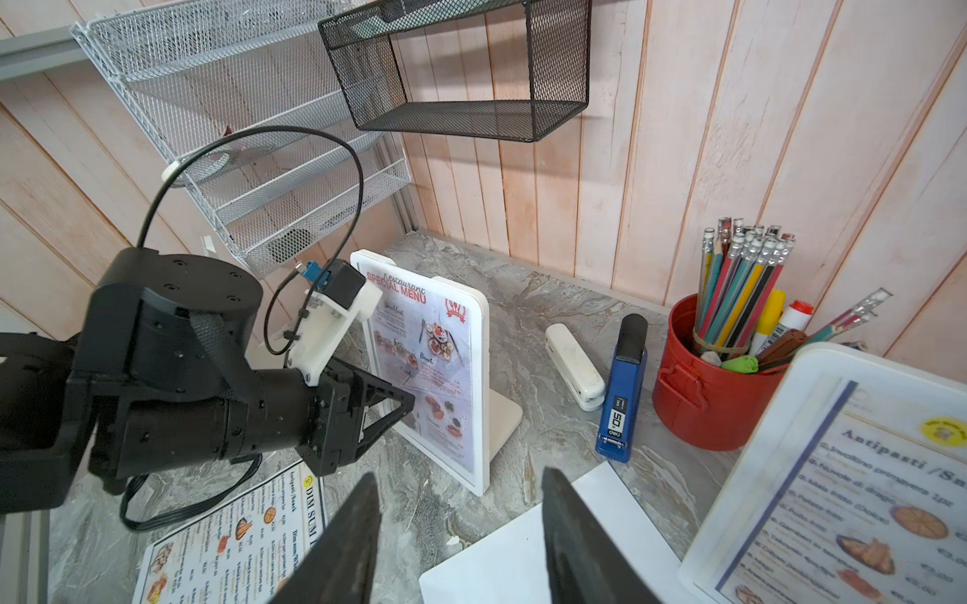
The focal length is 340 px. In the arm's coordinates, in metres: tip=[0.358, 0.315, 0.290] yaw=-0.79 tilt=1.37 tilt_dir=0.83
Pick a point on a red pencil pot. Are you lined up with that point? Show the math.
Red pencil pot: pixel (701, 397)
Where the gripper would land if it went straight down: below the picture
Offset right in the picture ≈ 0.171 m
Offset up in the picture ≈ 0.143 m
Picture right, in the arm's axes = (cos(yaw), sin(yaw)) = (cos(-0.79), sin(-0.79)) = (0.704, -0.710)
Picture up, in the arm's axes = (-sin(yaw), cos(yaw)) = (0.710, 0.704)
Move = offset right × picture right + offset up × picture up = 0.171 × (0.704, -0.710) + 0.143 × (0.710, 0.704) = (0.222, -0.021) m
Goal = tip + move = (0.358, 0.315) + (0.222, -0.021) = (0.580, 0.294) m
Distance to move = √(0.222² + (-0.021)²) = 0.223 m
Lined up (within 0.02 m)? 0.223 ≥ 0.02, so no
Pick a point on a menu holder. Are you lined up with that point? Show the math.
Menu holder: pixel (483, 397)
Where the gripper would land if it went straight down: below the picture
Offset right in the picture ≈ -0.018 m
Offset up in the picture ≈ 0.139 m
Picture right, in the arm's axes = (cos(yaw), sin(yaw)) = (cos(-0.79), sin(-0.79)) = (0.704, -0.710)
Picture up, in the arm's axes = (-sin(yaw), cos(yaw)) = (0.710, 0.704)
Move = offset right × picture right + offset up × picture up = -0.018 × (0.704, -0.710) + 0.139 × (0.710, 0.704) = (0.086, 0.111) m
Goal = tip + move = (0.358, 0.315) + (0.086, 0.111) = (0.444, 0.426) m
Distance to move = √(0.086² + 0.111²) = 0.140 m
Lined up (within 0.02 m)? 0.140 ≥ 0.02, so no
